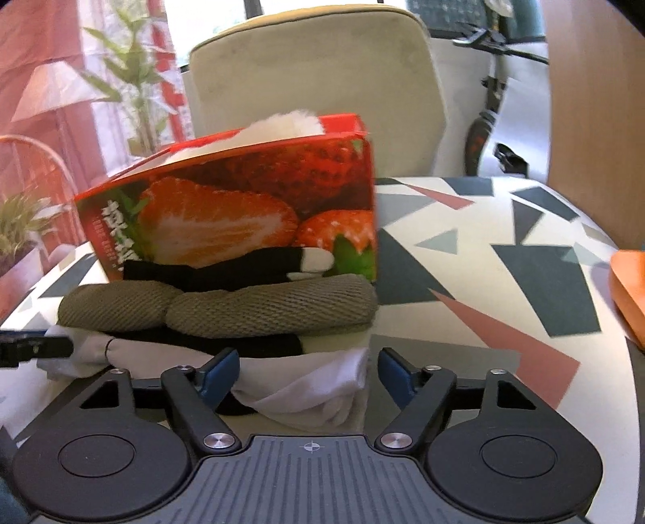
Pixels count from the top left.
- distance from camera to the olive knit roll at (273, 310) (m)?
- 0.20 m
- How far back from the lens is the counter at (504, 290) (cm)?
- 22 cm
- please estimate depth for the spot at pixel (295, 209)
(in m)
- 0.22 m
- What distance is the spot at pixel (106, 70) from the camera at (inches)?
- 19 in
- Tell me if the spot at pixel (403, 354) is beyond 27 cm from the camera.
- no
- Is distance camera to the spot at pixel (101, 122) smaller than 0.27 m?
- no
